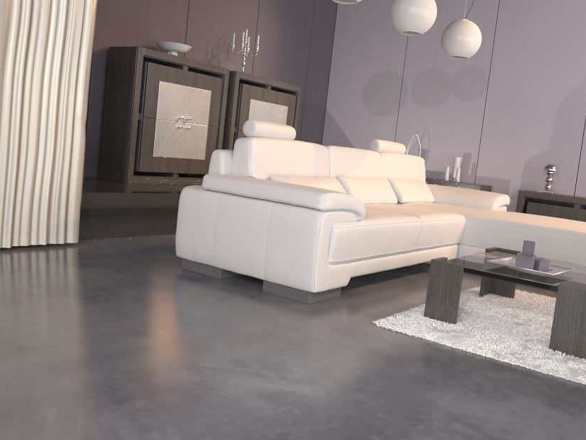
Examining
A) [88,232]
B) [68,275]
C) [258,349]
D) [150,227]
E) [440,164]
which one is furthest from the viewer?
[440,164]

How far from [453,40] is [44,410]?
4.13m

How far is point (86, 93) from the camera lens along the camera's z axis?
365 centimetres

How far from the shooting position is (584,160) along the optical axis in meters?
6.10

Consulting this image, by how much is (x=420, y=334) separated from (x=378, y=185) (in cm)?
195

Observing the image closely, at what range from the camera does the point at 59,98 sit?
3.51 meters

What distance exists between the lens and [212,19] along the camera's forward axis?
5.98 m

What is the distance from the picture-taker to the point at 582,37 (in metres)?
6.08

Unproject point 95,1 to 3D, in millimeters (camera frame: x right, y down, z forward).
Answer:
(-1151, -1269, 3601)

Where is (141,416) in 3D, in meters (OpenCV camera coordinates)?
(-0.39, 0.50, 1.59)

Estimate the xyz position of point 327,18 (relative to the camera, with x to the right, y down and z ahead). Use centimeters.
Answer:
(42, -245, 754)

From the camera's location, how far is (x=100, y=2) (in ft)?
16.2

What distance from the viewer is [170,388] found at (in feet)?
5.86

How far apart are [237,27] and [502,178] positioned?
3154 mm

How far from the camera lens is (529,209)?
6.01m

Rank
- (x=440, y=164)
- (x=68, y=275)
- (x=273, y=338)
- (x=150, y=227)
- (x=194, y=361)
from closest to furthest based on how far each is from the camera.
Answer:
(x=194, y=361)
(x=273, y=338)
(x=68, y=275)
(x=150, y=227)
(x=440, y=164)

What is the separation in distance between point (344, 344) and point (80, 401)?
3.46 feet

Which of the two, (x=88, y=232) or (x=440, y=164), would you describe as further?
(x=440, y=164)

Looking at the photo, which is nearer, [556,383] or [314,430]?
[314,430]

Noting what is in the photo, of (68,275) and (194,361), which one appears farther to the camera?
(68,275)

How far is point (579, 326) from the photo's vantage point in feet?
8.26

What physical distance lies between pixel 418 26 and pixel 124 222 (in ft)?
7.67

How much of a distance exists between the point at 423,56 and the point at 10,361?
6.10 m
